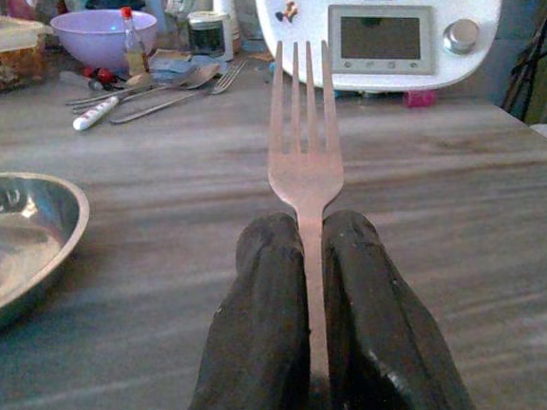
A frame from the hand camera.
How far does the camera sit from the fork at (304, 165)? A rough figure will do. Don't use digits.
twelve centimetres
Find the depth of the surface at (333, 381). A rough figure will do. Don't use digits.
seven centimetres
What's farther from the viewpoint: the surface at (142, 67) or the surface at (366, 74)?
the surface at (142, 67)
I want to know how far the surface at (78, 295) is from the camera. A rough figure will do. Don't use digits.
nineteen centimetres
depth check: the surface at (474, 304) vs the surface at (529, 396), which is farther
the surface at (474, 304)
